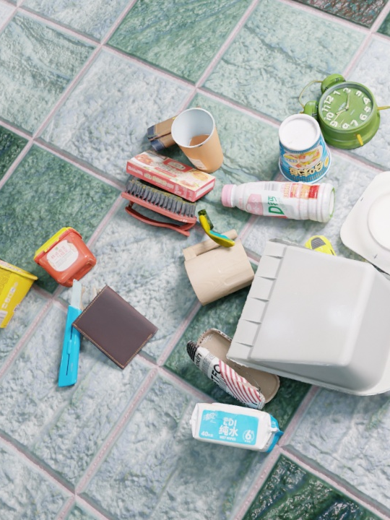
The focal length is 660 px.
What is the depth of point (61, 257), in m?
1.175
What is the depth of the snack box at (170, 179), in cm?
122.9
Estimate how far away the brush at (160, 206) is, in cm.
121.9
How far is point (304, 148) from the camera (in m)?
1.115
